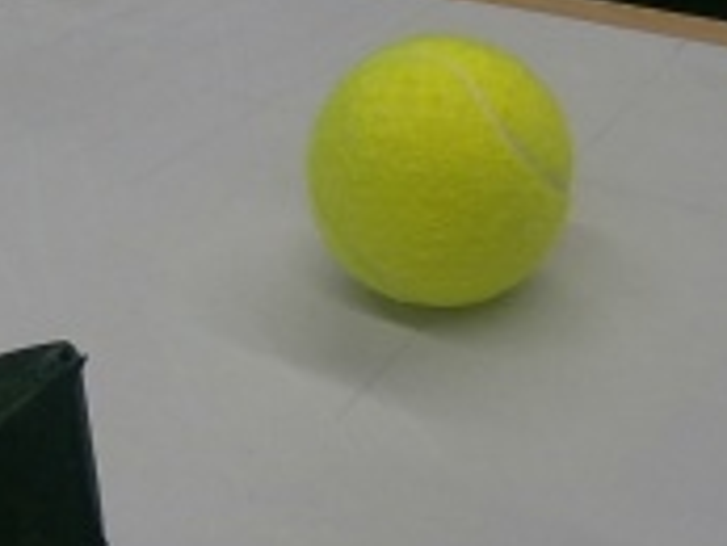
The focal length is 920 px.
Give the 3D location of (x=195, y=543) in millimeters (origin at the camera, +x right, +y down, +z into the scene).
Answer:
(-32, 53, 179)

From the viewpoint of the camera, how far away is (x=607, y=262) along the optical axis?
25.6 centimetres

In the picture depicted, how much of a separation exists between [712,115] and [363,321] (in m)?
0.178

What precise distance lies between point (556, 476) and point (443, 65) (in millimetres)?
94

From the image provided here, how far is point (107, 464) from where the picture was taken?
19.9 centimetres

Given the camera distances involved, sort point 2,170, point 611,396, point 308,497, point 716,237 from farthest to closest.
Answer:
1. point 2,170
2. point 716,237
3. point 611,396
4. point 308,497

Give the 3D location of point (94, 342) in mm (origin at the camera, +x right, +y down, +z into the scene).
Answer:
(-66, 18, 234)

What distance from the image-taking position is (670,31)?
0.443 m

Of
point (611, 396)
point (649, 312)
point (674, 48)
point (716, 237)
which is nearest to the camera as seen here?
point (611, 396)

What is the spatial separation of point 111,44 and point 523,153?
0.258 meters

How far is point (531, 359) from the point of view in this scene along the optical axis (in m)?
0.222

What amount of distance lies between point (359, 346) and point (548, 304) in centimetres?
5.2

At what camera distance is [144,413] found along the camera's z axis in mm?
212

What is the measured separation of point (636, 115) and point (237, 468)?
21.6cm

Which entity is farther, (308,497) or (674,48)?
(674,48)

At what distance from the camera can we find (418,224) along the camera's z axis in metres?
0.205

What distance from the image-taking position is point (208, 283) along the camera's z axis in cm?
25.5

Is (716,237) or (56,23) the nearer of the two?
(716,237)

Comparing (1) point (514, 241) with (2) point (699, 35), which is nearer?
(1) point (514, 241)

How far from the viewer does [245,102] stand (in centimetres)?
35.4

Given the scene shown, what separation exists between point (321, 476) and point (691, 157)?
18.8cm

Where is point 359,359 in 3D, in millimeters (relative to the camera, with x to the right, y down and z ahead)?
(0, 21, 225)

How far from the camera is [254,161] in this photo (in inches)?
12.40
